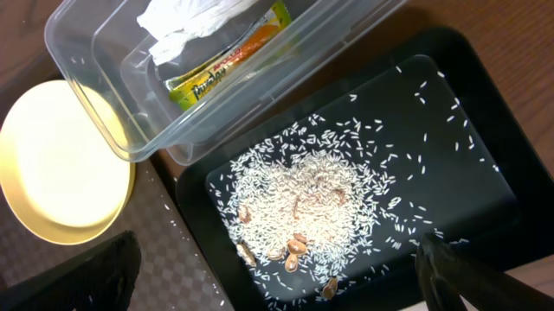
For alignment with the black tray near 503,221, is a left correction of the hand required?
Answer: no
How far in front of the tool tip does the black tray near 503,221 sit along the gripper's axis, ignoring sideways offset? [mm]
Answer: about 118 millimetres
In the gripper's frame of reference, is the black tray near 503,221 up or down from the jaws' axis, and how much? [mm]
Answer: down 77 millimetres
